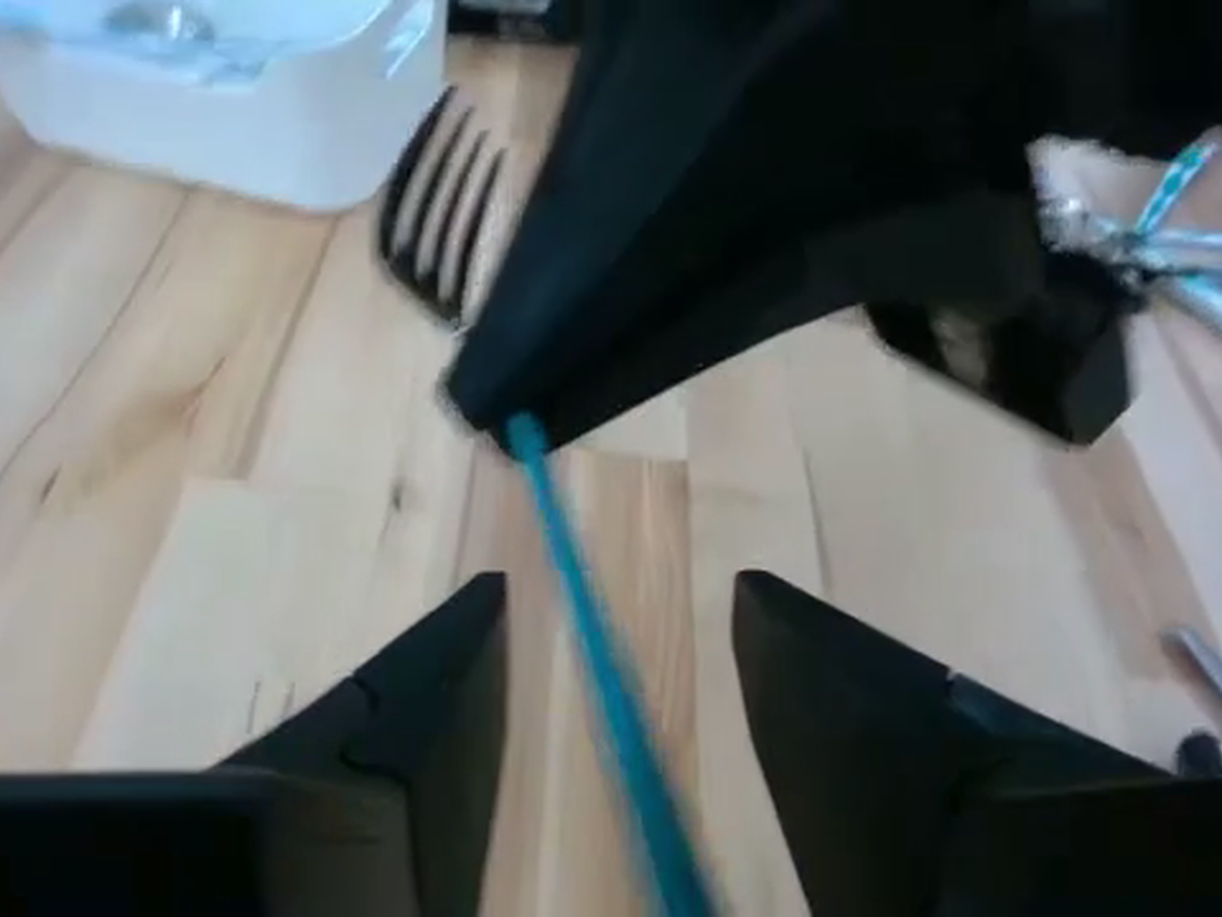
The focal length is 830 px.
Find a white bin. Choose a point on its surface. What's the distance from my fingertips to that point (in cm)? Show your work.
Where the fingertips would meet: at (624, 611), depth ≈ 11.0 cm
White bin: at (294, 138), depth ≈ 34.4 cm
Forward = object depth - fingertip depth = 34.4 - 11.0 = 23.4 cm
Right of the fingertips ≈ -11.7 cm
Down from the fingertips ≈ -15.7 cm
Straight-line distance = √(forward² + right² + down²) = √(23.4² + (-11.7)² + (-15.7)²) = 30.5 cm
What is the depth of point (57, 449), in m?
0.289
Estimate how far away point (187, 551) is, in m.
0.269
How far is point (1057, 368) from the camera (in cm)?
14.9
